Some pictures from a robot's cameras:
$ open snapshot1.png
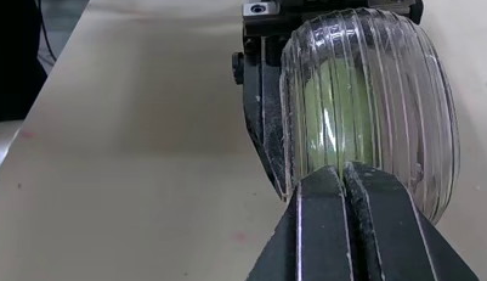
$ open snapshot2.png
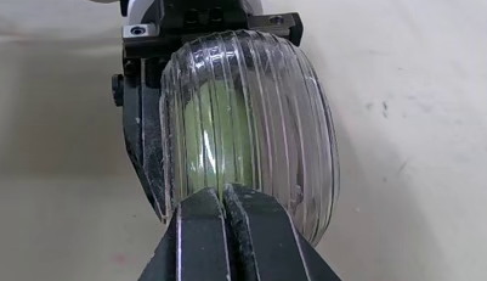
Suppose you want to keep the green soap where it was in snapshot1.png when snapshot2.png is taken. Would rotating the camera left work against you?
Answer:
no
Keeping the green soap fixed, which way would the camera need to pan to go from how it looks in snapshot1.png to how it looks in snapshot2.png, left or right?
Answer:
right
